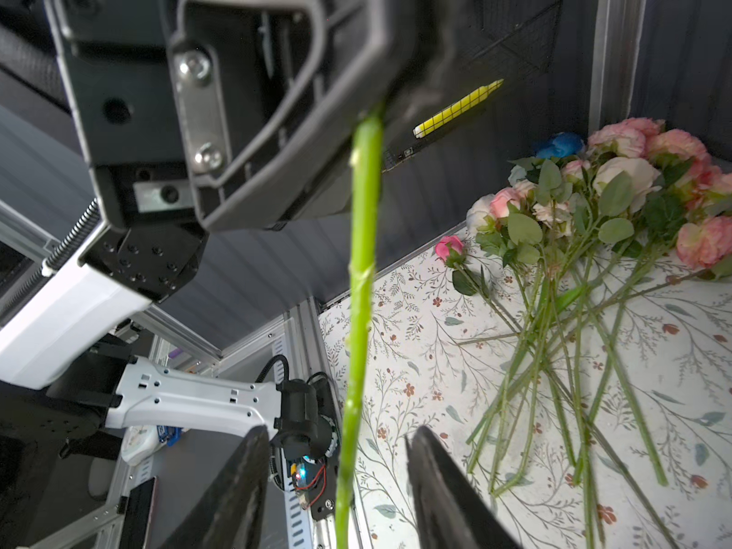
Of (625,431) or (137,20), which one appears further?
(625,431)

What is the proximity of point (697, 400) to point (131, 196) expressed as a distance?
22.05 inches

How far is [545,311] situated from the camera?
494 millimetres

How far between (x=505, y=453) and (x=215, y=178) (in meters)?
0.48

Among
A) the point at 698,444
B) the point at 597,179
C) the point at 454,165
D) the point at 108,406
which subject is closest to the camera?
the point at 108,406

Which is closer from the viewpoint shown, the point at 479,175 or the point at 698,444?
the point at 698,444

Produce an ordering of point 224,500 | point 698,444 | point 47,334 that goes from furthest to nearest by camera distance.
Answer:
point 698,444
point 47,334
point 224,500

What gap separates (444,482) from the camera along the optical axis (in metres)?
0.07

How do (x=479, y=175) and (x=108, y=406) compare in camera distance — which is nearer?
(x=108, y=406)

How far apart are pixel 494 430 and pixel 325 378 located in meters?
0.30

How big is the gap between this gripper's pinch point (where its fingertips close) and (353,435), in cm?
1.7

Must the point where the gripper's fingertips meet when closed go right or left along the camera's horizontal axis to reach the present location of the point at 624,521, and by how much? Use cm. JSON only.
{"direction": "right", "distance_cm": 27.8}

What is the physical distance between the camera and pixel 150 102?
0.09 m

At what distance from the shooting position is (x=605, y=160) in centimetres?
51.9

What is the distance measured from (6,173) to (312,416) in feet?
1.87

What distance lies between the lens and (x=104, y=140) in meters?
0.09

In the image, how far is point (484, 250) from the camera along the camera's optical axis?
0.62m

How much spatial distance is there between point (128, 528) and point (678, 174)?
110.8 cm

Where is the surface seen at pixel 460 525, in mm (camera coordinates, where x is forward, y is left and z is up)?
(62, -18, -45)

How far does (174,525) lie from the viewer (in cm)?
54.4

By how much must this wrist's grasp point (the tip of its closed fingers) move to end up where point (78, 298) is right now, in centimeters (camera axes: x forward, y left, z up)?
(10.7, 19.5, 3.2)

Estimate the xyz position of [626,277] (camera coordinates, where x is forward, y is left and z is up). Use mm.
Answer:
(491, -382, -4)

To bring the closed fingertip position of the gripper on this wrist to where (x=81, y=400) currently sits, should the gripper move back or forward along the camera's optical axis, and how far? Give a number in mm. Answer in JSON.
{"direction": "forward", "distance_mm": 193}

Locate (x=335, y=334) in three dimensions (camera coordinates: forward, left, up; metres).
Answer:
(0.655, 0.070, -0.119)

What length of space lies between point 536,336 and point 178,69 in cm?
52.8

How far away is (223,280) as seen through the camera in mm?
647

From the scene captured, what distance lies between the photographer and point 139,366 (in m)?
0.34
